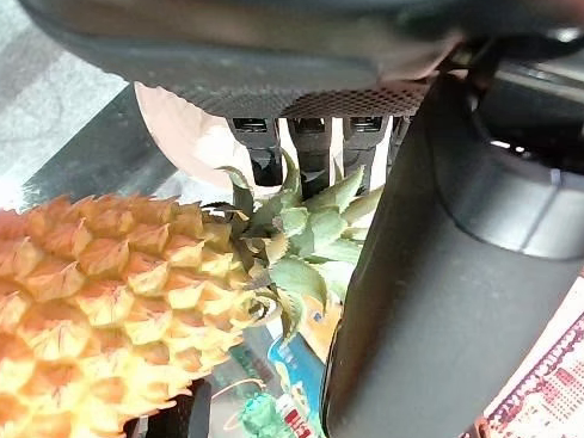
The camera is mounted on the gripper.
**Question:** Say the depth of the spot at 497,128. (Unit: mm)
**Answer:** about 55 mm

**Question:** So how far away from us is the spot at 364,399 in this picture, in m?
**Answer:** about 0.081 m

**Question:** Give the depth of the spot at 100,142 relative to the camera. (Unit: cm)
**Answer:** about 28.6 cm

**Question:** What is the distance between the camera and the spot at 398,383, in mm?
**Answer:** about 73 mm

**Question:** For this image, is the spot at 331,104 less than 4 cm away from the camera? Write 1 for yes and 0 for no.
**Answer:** 0

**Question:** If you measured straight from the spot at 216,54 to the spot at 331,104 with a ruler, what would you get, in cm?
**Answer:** about 4.6 cm

